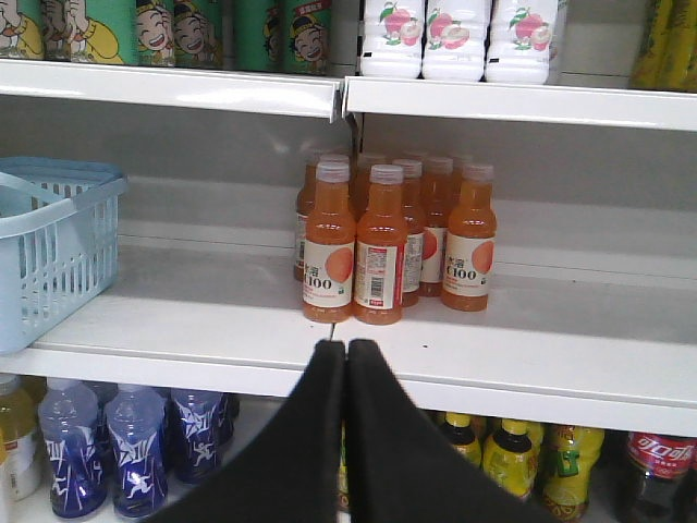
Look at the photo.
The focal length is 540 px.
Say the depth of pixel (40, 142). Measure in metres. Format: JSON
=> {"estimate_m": 0.887}
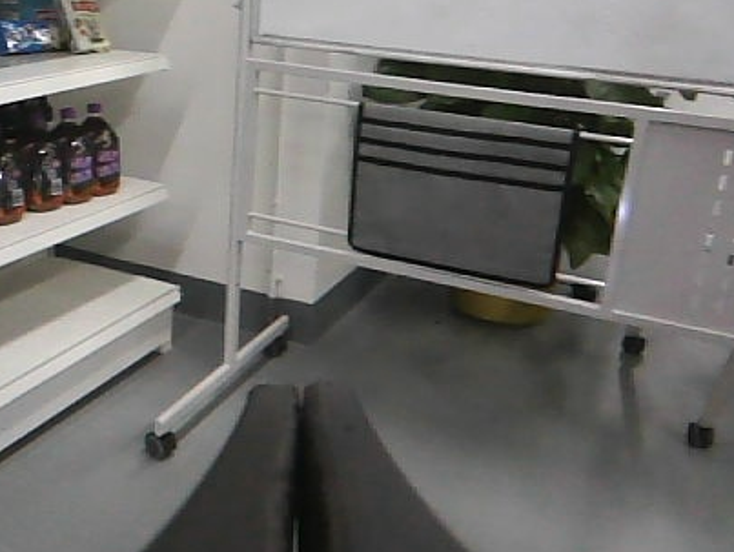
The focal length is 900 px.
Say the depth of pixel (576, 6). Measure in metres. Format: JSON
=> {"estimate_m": 1.493}
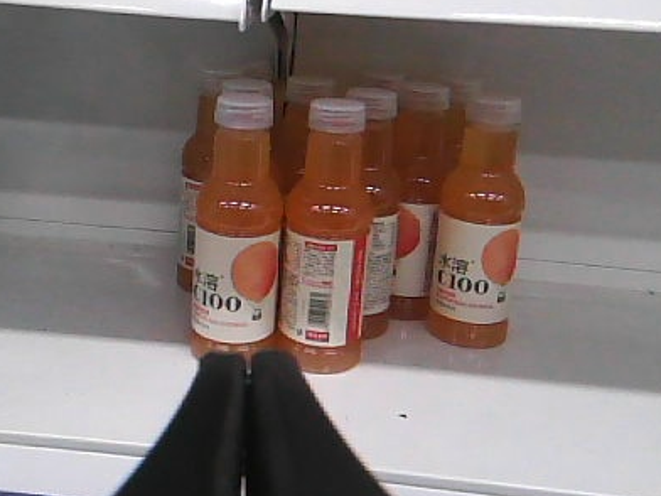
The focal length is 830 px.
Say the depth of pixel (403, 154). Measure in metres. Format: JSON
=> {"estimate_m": 0.689}
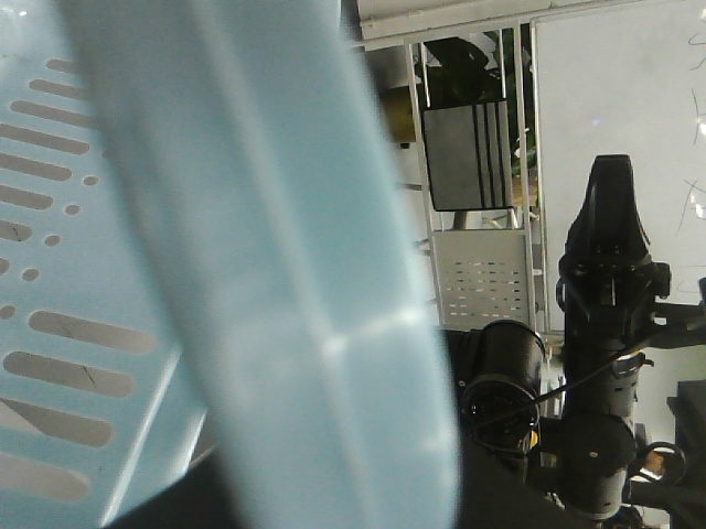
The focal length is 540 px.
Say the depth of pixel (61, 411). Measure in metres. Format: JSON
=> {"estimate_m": 0.185}
